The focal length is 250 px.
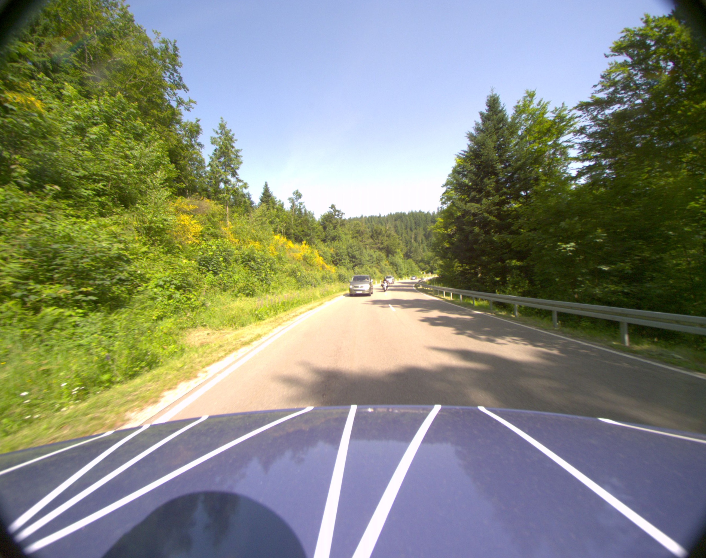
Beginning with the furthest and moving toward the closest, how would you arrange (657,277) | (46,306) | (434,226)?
(434,226) > (657,277) > (46,306)

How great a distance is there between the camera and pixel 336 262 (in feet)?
203

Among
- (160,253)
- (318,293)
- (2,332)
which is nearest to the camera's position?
(2,332)

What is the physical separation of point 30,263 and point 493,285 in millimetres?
25846

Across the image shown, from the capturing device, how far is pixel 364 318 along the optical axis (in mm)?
10575

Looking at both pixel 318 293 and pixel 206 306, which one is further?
pixel 318 293

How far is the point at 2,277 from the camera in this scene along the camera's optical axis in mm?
5124

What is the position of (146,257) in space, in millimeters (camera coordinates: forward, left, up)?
(10662, 8940, 1021)

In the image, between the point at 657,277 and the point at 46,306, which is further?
the point at 657,277

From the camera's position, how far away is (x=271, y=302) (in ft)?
43.2

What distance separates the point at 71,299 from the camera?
5.86m

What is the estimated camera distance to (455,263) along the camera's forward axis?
29879 mm

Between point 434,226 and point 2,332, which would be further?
point 434,226

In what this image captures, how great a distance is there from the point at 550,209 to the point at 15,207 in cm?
1676

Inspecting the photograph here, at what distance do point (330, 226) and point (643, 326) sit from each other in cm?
7407

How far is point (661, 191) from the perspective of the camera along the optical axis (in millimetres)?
9288

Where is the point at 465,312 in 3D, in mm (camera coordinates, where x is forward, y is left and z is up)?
(11652, -5243, -1450)

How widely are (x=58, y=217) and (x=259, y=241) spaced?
20195 mm

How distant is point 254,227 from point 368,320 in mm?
16860

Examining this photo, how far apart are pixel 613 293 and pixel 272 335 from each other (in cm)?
1076

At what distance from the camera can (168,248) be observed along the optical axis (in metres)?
12.1

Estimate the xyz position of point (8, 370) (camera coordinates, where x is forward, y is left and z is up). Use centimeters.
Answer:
(422, 588, -151)

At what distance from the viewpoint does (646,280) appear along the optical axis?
30.1ft
